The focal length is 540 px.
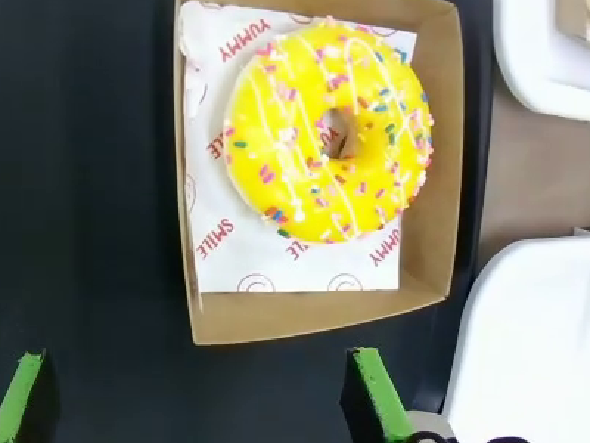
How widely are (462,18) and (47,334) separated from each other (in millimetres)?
227

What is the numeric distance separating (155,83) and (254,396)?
144 mm

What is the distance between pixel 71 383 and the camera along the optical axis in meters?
0.21

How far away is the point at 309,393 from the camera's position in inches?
9.56

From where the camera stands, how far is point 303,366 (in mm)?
239

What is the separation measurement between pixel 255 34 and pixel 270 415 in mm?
169

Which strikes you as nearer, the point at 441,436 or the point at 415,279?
the point at 441,436

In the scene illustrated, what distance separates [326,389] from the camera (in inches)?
9.61

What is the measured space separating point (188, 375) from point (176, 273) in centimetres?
4.9

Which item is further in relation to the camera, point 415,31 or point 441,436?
point 415,31

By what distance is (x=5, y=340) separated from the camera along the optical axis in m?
0.20

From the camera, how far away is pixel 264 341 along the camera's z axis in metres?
0.23

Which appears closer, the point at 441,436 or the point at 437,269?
the point at 441,436

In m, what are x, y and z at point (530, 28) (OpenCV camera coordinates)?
(0.117, -0.091, 0.235)

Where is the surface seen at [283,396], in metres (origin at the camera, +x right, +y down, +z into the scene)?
(-0.004, 0.081, 0.241)

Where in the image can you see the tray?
(56, 124)

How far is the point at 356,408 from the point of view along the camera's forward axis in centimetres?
12.7

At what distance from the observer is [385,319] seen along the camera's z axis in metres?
0.25
